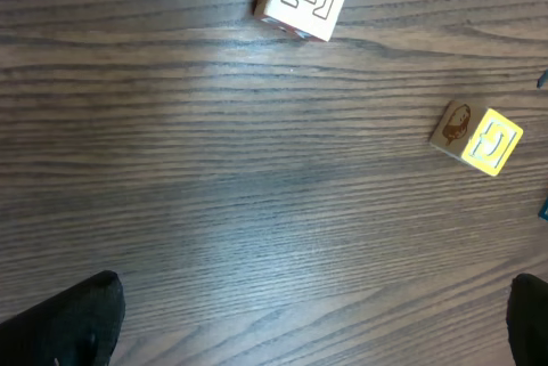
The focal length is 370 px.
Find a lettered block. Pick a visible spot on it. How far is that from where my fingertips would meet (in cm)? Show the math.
Where the fingertips would meet: pixel (306, 292), depth ≈ 9.5 cm
Lettered block: pixel (476, 136), depth ≈ 19.2 cm
Ahead = object depth - fingertip depth = 19.2 - 9.5 = 9.7 cm
Right of the fingertips ≈ 8.8 cm
Down from the fingertips ≈ -4.7 cm
Straight-line distance = √(ahead² + right² + down²) = √(9.7² + 8.8² + (-4.7)²) = 13.9 cm
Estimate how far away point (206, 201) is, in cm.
19.4
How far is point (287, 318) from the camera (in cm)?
23.4
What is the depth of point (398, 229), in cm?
23.6
